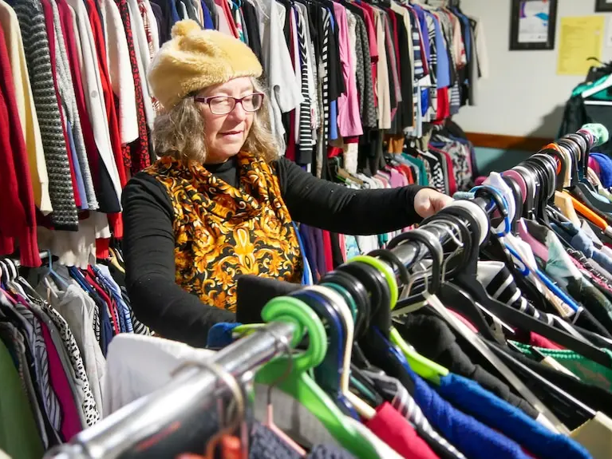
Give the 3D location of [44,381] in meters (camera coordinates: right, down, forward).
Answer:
(-0.65, 0.38, 1.35)

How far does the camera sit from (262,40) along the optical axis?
2.07 m

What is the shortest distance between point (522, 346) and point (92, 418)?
1151 millimetres

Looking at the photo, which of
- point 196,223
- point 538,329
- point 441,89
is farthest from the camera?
point 441,89

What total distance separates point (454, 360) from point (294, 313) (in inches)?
8.7

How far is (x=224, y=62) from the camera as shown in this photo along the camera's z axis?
1100mm

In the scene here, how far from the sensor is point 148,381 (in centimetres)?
52

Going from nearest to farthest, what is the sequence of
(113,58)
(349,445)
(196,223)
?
(349,445) < (196,223) < (113,58)

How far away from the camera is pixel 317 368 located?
0.52 metres

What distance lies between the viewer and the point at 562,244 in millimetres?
942

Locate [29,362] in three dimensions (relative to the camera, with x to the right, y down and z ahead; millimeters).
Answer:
(-674, 323, 1332)

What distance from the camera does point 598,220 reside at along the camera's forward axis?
1121 millimetres

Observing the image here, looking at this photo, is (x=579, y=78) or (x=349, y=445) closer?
(x=349, y=445)

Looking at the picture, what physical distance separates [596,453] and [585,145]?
89cm

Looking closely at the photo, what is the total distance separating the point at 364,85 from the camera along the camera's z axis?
2472 millimetres

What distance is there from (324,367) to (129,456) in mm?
206

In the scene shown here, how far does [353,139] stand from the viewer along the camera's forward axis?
2.52 m

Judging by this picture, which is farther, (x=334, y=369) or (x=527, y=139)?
(x=527, y=139)

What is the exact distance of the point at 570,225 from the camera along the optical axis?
1.01 metres

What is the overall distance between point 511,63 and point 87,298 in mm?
3086

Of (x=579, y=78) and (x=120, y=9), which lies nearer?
(x=120, y=9)

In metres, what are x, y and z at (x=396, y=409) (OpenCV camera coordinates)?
(0.08, 0.17, 0.51)

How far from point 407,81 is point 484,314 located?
2.14 m
